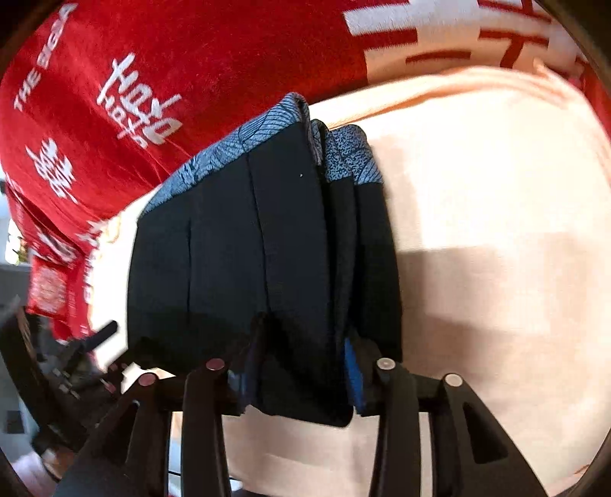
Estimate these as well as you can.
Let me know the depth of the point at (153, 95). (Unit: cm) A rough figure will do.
17 cm.
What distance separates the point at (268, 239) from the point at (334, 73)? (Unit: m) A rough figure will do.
0.18 m.
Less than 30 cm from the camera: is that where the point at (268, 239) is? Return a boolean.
True
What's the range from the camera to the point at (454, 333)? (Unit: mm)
134 mm.
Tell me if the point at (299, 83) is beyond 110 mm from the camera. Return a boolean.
True
